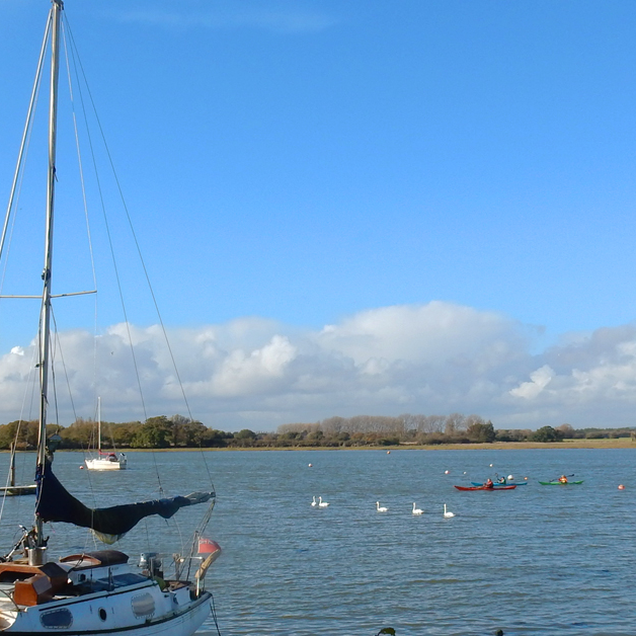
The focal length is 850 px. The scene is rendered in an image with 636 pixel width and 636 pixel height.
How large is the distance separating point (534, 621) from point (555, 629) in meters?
0.63

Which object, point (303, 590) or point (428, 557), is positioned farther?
point (428, 557)

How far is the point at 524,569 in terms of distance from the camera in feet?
64.0

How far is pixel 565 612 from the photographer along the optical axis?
14.7 meters

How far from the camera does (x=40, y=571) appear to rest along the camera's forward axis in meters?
8.33

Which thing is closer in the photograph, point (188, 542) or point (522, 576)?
point (188, 542)

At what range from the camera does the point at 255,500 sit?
4058cm

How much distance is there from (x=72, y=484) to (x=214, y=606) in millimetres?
28981

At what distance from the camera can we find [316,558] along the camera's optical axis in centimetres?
2156

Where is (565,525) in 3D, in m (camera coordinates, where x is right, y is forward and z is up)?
(8.53, 28.97, -7.16)

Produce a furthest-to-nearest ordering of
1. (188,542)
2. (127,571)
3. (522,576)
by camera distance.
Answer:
1. (522,576)
2. (188,542)
3. (127,571)

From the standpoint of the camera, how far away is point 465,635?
13.1 m

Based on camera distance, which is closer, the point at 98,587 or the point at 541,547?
the point at 98,587

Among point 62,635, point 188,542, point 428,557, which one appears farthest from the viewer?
point 428,557

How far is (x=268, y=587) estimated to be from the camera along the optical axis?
17.2 metres

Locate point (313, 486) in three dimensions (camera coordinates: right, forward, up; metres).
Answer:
(-0.29, 53.32, -10.76)

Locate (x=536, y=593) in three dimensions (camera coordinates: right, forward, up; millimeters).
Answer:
(4305, 16461, -5450)

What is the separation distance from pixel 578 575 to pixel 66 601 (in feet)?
44.3

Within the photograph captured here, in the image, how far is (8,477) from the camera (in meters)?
9.17

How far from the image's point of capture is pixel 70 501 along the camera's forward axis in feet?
29.4

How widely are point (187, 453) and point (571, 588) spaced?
8.62 metres

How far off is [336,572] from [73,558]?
36.2ft

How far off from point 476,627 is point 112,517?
275 inches
